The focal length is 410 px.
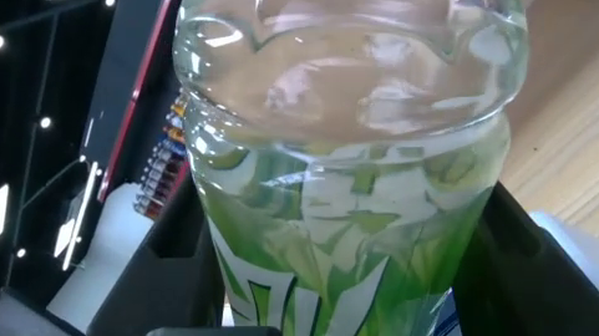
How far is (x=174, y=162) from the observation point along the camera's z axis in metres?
2.272

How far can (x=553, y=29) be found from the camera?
0.287 meters

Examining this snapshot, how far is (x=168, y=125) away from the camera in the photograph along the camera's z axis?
221.4cm

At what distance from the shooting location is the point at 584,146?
21.4cm

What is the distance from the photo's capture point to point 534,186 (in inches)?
9.35

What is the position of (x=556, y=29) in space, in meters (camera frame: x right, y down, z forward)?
(0.186, -0.101, 0.285)

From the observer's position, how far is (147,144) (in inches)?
90.77

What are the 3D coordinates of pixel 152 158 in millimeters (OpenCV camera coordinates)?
(-835, -55, 2305)

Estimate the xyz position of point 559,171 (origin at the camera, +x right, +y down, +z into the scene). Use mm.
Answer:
(146, 2, 223)

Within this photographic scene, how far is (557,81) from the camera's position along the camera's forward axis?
25.8cm

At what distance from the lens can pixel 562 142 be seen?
0.754 ft

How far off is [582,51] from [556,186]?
0.095 metres

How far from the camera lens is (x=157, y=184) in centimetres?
233.9

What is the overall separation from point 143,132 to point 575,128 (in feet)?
7.552
